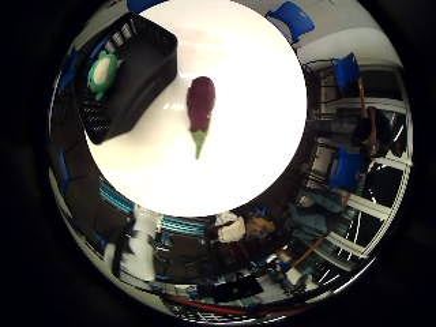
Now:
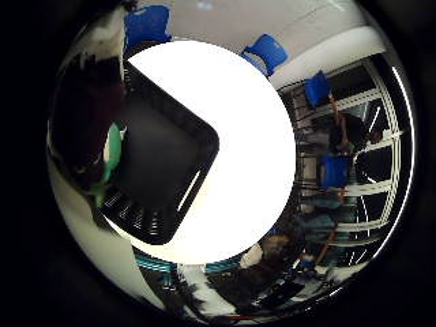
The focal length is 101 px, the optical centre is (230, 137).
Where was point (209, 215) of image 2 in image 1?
[166, 147]
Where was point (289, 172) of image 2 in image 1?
[292, 138]
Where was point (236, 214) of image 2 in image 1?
[201, 159]
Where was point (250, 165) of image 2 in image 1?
[232, 104]
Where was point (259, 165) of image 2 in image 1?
[247, 109]
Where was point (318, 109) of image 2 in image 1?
[345, 100]
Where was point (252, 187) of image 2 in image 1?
[231, 133]
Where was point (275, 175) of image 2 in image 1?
[270, 132]
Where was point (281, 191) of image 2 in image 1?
[274, 157]
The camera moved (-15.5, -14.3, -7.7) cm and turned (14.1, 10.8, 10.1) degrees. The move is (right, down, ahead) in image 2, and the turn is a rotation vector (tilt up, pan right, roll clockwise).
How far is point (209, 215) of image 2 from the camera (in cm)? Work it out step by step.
Match in image 1: (166, 147)
Lens distortion: too large to triangulate
Estimated depth ~ 29.7 cm
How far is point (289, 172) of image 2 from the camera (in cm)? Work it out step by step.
Match in image 1: (292, 138)
Lens distortion: too large to triangulate
Estimated depth ~ 56.7 cm
